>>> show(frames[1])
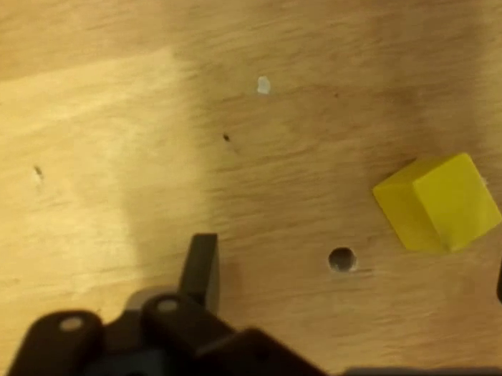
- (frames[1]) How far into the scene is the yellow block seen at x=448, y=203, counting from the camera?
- ~166 millimetres
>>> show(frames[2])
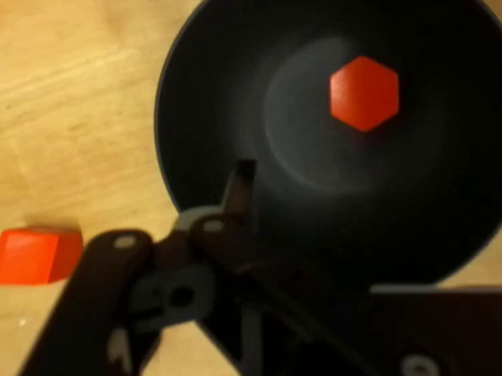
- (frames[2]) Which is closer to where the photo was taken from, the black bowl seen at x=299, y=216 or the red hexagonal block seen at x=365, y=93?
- The red hexagonal block
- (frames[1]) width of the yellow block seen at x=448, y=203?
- ~35 millimetres
